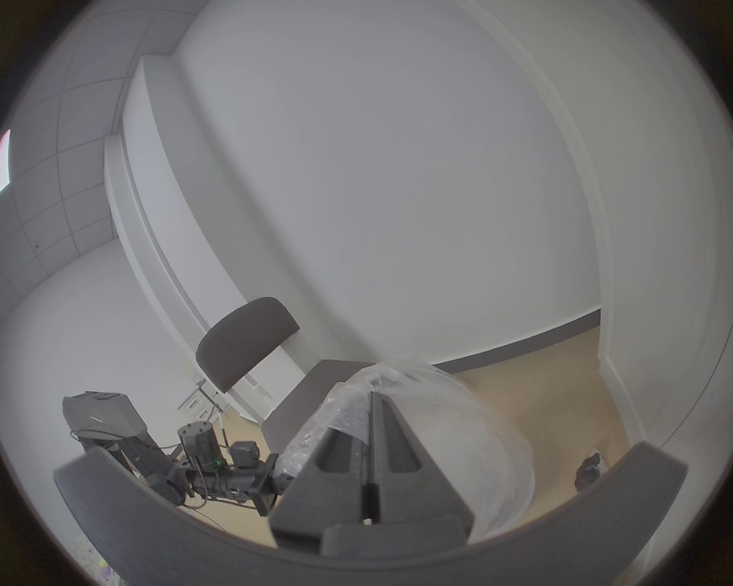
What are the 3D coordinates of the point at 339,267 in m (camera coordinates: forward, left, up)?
(0.820, 0.105, 0.114)

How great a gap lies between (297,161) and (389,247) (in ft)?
1.626

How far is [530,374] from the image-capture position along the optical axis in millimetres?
609

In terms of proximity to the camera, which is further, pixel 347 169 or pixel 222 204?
pixel 222 204

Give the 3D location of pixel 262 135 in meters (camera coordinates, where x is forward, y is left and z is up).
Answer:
(0.631, 0.435, 0.672)

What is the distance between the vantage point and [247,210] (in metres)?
0.836

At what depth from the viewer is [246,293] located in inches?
28.10

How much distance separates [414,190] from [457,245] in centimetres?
23.3

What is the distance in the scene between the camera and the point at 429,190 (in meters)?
0.565

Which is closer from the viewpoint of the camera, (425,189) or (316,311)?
(425,189)

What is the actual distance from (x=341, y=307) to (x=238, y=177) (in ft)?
2.729

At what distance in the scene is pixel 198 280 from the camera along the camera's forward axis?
806 millimetres

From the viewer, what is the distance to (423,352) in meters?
0.883

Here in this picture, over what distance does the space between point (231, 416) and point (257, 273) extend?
219.4 cm

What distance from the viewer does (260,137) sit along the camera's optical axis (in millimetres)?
639

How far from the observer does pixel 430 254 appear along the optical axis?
0.664 m

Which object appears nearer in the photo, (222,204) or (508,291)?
(508,291)

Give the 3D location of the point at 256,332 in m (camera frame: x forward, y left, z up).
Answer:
(0.673, 0.407, -0.143)

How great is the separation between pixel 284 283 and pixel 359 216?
47.4cm

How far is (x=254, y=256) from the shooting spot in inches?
31.52

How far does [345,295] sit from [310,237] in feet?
0.966
